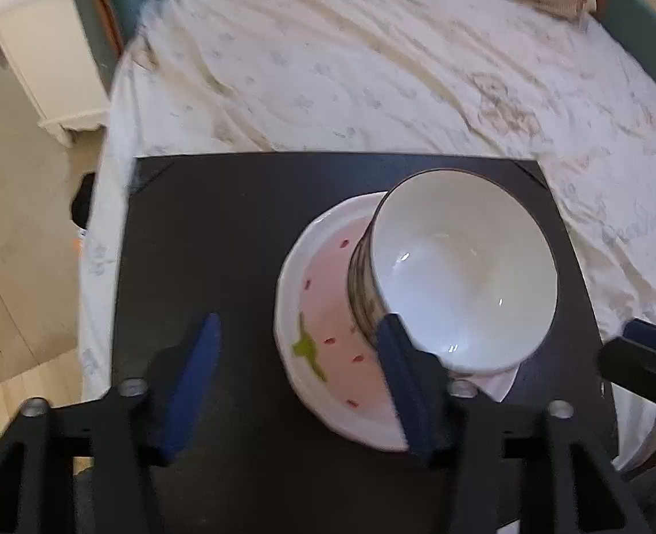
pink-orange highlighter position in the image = no pink-orange highlighter in view
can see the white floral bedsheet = yes
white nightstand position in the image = x=35, y=45
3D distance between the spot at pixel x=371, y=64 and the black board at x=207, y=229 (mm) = 322
